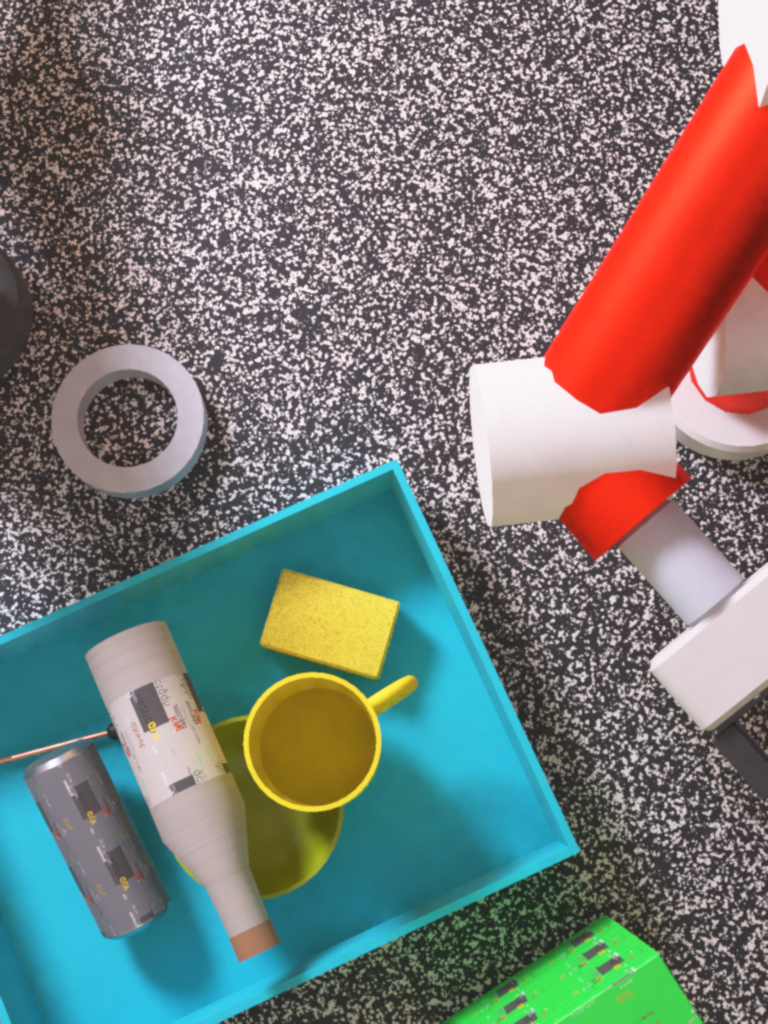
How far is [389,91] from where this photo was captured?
3.726 ft

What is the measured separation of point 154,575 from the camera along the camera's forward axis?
39.14 inches

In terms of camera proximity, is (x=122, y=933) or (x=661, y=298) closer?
(x=661, y=298)

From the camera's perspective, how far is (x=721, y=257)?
0.802 metres

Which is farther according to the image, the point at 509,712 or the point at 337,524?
the point at 337,524

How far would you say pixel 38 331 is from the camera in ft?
3.616

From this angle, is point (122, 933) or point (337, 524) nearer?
point (122, 933)

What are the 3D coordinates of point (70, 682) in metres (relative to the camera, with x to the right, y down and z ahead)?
(-0.234, 0.127, 1.053)

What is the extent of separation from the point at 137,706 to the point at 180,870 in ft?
0.508

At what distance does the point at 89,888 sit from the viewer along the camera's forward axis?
3.196 ft

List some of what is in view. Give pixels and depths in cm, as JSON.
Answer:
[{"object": "can", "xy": [97, 839], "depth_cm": 96.9}]

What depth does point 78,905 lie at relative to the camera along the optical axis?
102.6 centimetres

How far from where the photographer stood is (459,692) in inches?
41.40

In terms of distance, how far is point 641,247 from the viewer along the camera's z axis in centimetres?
81.5

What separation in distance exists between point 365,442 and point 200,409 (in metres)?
0.128

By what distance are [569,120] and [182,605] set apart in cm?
49.2

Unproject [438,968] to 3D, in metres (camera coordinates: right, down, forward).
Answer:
(0.039, 0.330, 1.021)

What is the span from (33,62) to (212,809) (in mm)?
620
